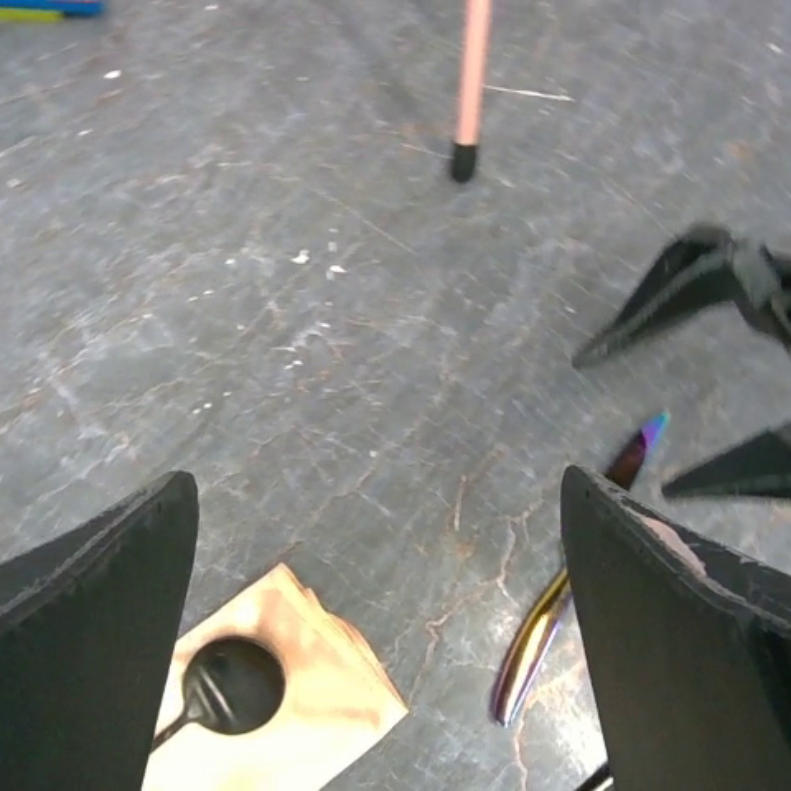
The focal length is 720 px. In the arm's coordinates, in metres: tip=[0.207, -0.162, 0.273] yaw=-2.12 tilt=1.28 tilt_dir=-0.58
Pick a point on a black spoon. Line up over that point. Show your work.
Black spoon: at (236, 679)
Going straight down, the gripper lands at: (333, 613)
Error right in the image: about -0.048 m
Error up in the image: about -0.033 m
Image right, in the arm's axes = (cos(yaw), sin(yaw)) = (cos(-2.12), sin(-2.12)) = (-0.522, -0.853)
Image up, in the arm's axes = (-sin(yaw), cos(yaw)) = (0.853, -0.522)
Move = error right * image right + error up * image up = -0.048 * (-0.522, -0.853) + (-0.033) * (0.853, -0.522) = (-0.003, 0.058) m
Target = tip + move = (0.207, -0.162) + (-0.003, 0.058) = (0.204, -0.104) m
Distance to move = sqrt((-0.003)^2 + 0.058^2) = 0.058 m
Lined up already (within 0.02 m)? 0.058 >= 0.02, so no
